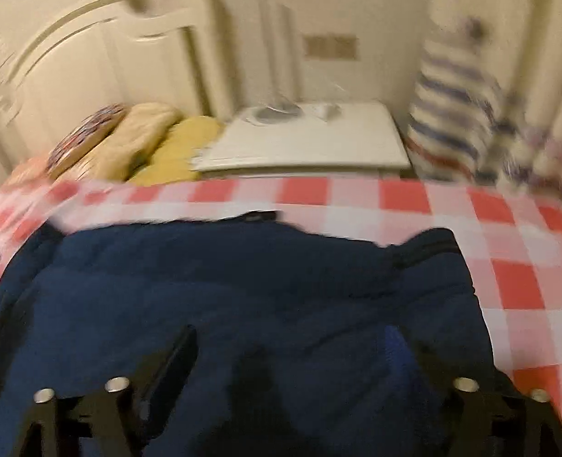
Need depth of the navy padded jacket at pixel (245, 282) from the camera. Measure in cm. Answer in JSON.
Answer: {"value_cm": 18.7}
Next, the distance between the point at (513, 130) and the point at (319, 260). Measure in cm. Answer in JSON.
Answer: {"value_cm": 50.1}
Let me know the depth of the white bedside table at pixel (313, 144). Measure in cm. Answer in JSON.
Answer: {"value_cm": 69.9}
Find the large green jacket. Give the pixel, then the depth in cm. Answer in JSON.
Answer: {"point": null, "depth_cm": null}
